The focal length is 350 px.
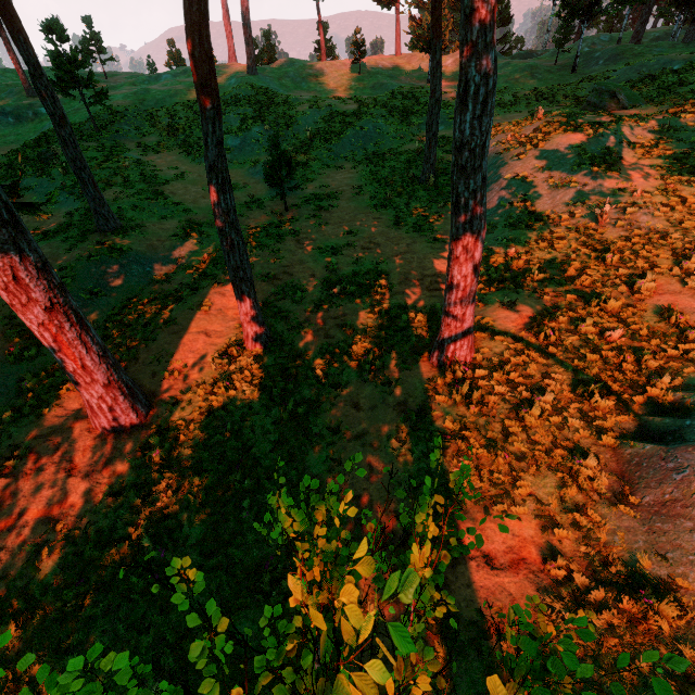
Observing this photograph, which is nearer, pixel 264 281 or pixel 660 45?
pixel 264 281

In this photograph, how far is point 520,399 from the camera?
26.7 ft

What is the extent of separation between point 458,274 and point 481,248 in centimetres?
70

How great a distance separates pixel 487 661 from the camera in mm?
5031

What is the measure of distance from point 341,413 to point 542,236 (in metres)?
10.3

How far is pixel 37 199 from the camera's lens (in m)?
18.8

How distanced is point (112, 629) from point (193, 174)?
76.0 feet

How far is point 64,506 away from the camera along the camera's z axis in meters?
7.37

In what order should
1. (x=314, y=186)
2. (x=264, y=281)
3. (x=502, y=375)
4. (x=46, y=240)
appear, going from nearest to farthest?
1. (x=502, y=375)
2. (x=264, y=281)
3. (x=46, y=240)
4. (x=314, y=186)

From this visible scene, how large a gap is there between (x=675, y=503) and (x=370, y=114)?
94.0ft

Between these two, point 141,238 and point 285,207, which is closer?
point 141,238

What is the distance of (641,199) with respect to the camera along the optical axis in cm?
1225

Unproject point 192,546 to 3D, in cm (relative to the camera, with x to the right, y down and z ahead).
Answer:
(-295, 380, 663)

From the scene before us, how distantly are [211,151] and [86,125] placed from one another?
96.0 feet

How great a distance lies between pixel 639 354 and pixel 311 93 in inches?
1429

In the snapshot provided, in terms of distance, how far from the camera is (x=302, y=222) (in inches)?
687

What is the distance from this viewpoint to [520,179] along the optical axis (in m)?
15.3

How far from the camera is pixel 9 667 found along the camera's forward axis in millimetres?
5504

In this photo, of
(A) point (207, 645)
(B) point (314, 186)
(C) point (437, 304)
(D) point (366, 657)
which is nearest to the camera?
(A) point (207, 645)

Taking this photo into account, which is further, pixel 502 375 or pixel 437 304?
pixel 437 304

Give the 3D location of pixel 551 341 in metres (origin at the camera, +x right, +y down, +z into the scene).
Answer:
(5.33, -0.16, 9.09)

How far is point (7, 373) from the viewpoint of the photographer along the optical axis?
9.88 m

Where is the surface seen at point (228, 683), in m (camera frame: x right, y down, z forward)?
(-1.79, 5.05, 5.22)
